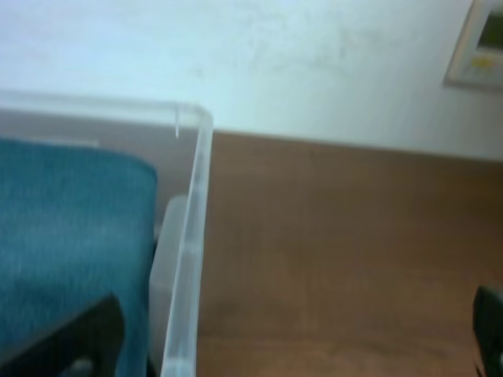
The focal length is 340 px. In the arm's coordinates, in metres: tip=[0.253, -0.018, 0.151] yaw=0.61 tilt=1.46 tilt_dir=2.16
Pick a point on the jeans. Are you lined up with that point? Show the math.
Jeans: at (47, 241)
Spot straight below the gripper: below the image
Error right in the image ≈ -0.125 m
Error up in the image ≈ 0.083 m
Image right, in the arm's axes = (cos(yaw), sin(yaw)) = (cos(0.61), sin(0.61)) = (0.820, 0.573)
Image up, in the arm's axes = (-sin(yaw), cos(yaw)) = (-0.573, 0.820)
Move = error right × image right + error up × image up = -0.125 × (0.820, 0.573) + 0.083 × (-0.573, 0.820) = (-0.150, -0.004) m
Goal = tip + move = (0.253, -0.018) + (-0.150, -0.004) = (0.103, -0.022) m
Distance to move = √((-0.150)² + (-0.004)²) = 0.150 m
Lined up (within 0.02 m)? 0.150 ≥ 0.02, so no
